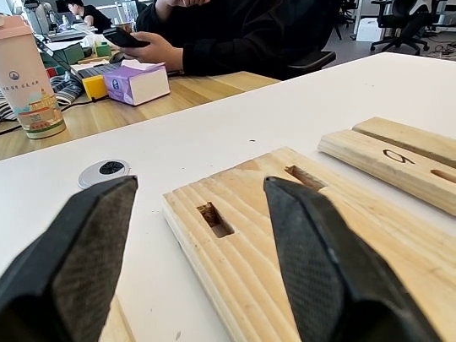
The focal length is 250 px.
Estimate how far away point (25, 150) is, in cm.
41.1
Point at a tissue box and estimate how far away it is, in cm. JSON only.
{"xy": [132, 86], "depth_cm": 51.3}
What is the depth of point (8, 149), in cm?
41.9
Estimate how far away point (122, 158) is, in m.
0.322
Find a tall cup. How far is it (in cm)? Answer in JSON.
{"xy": [2, 38], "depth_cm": 36.7}
